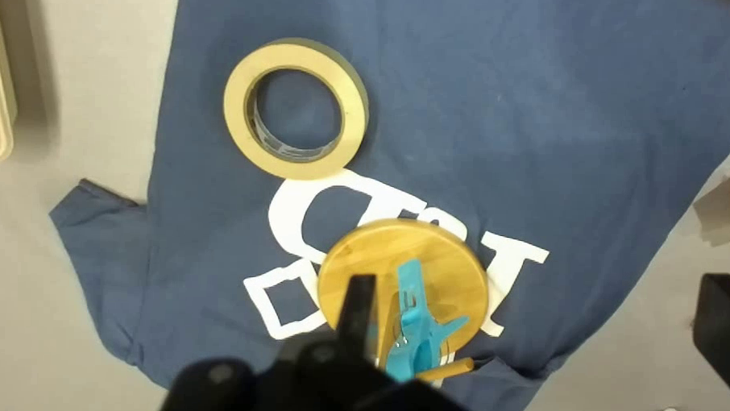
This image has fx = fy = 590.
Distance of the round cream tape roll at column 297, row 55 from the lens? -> 44.5 cm
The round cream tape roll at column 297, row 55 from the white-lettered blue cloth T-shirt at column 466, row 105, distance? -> 13.7 cm
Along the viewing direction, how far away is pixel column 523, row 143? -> 47.9 cm
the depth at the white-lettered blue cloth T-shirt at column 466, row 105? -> 47.4 cm
